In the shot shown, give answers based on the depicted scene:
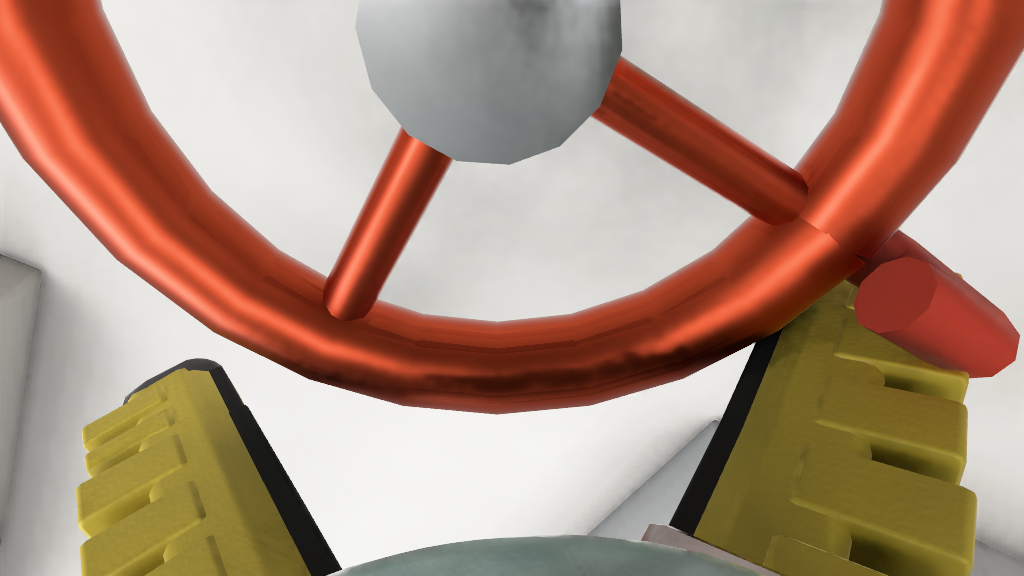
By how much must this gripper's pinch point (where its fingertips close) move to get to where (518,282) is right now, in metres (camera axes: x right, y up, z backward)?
(0.002, 0.018, -0.084)

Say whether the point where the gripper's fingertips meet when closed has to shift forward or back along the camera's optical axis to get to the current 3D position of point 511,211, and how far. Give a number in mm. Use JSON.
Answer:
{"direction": "forward", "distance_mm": 69}

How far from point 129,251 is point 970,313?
10.4 cm

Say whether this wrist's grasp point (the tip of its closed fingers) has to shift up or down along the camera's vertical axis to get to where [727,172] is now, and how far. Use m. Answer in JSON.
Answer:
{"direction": "up", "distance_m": 0.031}

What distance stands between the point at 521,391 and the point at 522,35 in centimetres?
5.4

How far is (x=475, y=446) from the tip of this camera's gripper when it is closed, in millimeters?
142

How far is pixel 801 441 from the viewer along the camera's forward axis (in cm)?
6.7

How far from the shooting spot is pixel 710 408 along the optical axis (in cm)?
23.7

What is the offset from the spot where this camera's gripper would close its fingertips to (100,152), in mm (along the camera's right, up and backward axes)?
(-50, 33, 48)

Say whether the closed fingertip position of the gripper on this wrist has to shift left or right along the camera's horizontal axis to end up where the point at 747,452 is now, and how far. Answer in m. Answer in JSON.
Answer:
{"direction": "right", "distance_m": 0.028}

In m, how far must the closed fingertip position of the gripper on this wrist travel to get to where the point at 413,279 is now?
0.09

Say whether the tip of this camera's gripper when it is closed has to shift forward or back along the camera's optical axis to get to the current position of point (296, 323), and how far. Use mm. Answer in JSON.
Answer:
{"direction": "back", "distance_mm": 33}

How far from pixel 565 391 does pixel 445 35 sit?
0.183 feet

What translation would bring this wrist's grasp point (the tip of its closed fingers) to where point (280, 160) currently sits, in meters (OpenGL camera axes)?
(-0.072, 0.055, -0.059)

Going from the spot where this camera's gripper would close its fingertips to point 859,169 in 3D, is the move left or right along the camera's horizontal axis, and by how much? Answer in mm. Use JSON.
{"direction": "right", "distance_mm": 44}

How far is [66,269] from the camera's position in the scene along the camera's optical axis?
0.646 ft

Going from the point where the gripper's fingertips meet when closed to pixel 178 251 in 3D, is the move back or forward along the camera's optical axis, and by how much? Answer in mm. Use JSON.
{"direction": "back", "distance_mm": 41}

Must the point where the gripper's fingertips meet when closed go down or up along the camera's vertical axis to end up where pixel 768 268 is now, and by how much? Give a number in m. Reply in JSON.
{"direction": "up", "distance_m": 0.019}

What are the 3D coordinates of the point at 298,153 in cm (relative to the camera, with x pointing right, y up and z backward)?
(-6.5, 4.1, -17.5)

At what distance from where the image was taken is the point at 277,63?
0.16m
